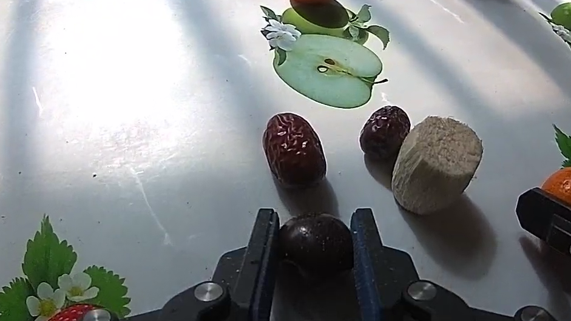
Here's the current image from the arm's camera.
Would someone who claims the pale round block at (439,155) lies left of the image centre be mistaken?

yes

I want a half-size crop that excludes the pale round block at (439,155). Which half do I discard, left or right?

right

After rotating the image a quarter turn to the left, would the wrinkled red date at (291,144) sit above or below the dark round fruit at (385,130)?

below

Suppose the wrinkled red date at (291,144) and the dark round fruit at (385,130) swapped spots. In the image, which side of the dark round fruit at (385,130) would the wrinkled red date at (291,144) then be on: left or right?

right

